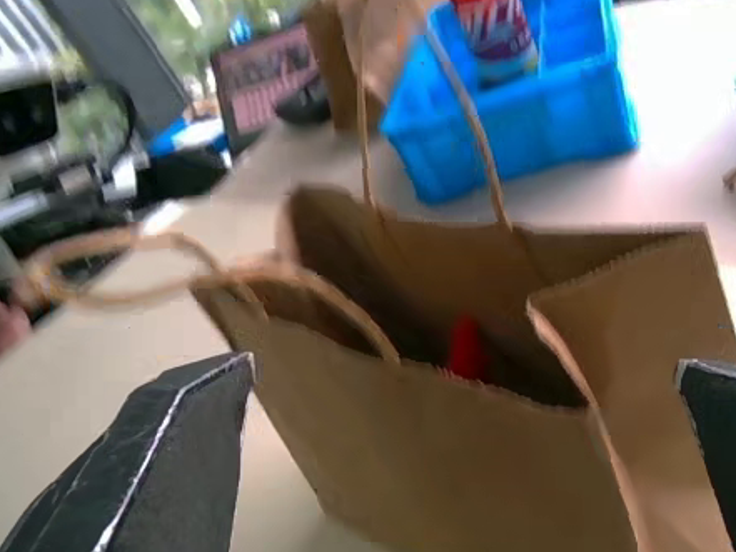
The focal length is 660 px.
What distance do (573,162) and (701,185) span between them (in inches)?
4.26

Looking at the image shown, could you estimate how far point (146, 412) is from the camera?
7.6 centimetres

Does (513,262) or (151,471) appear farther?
(513,262)

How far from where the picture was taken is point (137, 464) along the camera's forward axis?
67 millimetres

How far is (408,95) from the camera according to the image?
565 mm

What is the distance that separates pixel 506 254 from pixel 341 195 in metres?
0.075

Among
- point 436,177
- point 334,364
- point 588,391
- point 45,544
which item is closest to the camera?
point 45,544

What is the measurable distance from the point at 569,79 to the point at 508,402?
36.3cm

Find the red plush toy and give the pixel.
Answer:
(466, 349)

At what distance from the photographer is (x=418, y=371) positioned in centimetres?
18.5

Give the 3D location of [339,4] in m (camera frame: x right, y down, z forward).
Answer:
(-0.026, -0.260, 0.642)

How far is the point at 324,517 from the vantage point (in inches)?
13.14

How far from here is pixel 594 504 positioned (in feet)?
0.544

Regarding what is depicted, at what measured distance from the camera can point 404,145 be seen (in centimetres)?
52.8

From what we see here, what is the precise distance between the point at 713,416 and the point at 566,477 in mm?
83

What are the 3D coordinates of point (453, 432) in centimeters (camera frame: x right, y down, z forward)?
(2.5, 4.7, 19.3)

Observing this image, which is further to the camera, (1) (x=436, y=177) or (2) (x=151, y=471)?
(1) (x=436, y=177)

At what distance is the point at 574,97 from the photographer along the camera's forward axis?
1.554 ft
